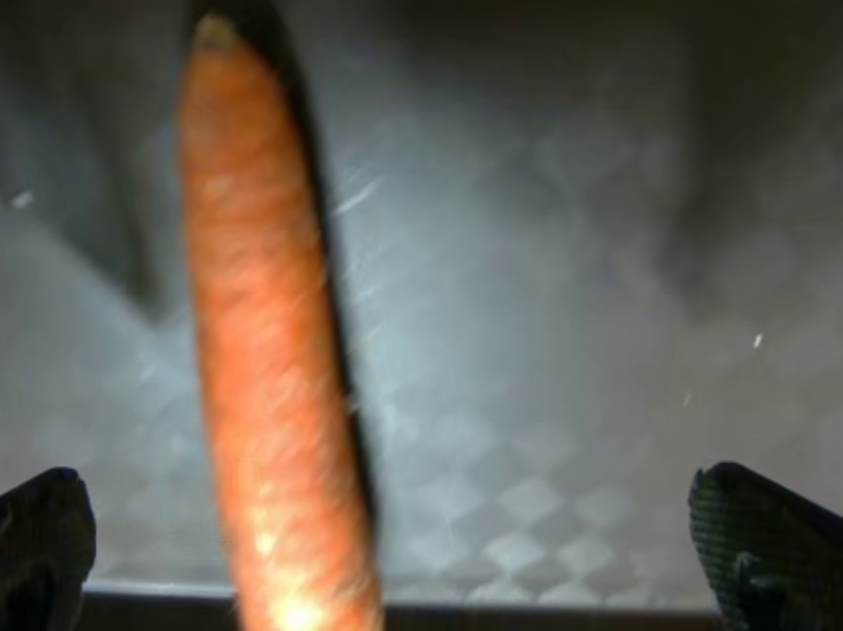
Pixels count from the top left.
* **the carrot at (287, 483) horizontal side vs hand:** left
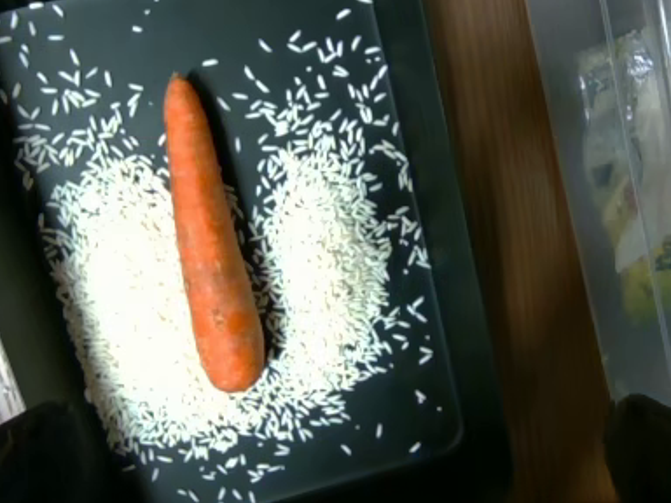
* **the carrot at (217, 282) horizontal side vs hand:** left
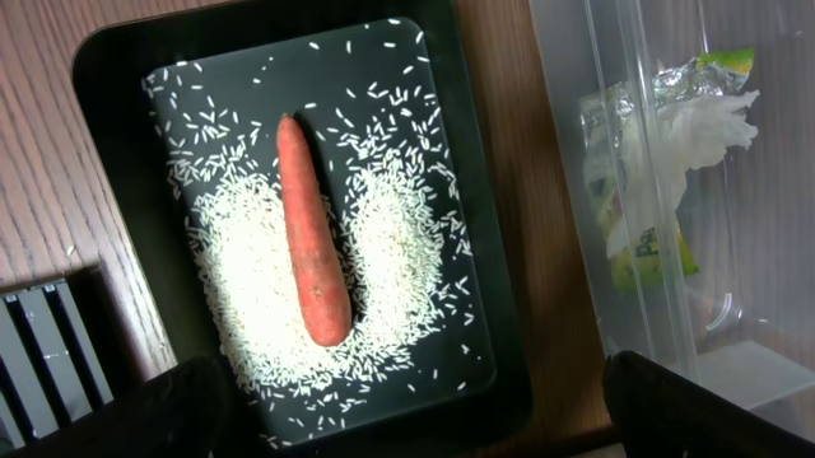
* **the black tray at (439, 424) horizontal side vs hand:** right
